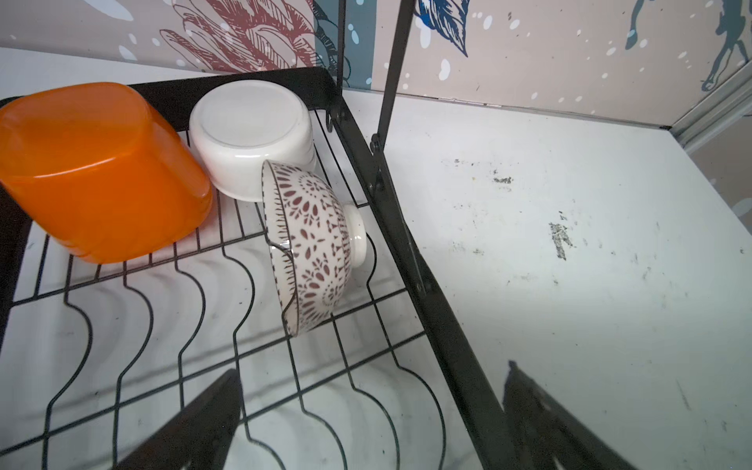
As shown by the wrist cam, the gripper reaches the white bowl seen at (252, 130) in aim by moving up.
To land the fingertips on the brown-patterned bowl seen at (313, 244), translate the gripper 0.032m to the left, 0.015m up and 0.067m forward.
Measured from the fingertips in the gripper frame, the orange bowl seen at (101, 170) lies 0.170m to the left, 0.045m up and 0.105m forward.
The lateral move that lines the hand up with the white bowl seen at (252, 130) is 0.099m to the left.
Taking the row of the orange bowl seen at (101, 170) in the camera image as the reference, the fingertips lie below it.
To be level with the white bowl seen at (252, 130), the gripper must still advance 0.174m.
